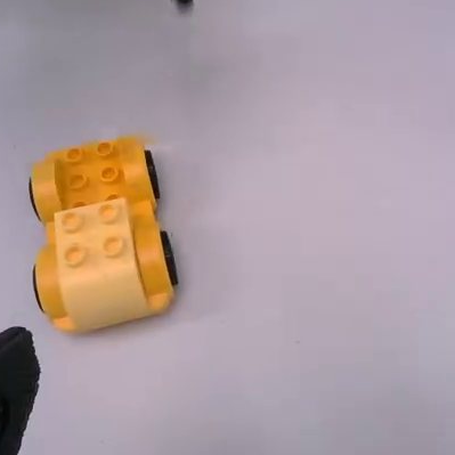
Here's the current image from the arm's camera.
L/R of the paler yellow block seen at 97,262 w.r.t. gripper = Left.
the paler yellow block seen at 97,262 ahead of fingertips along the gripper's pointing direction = 8.5 centimetres.
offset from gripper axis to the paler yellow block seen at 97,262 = Left: 6.4 centimetres, down: 3.9 centimetres.
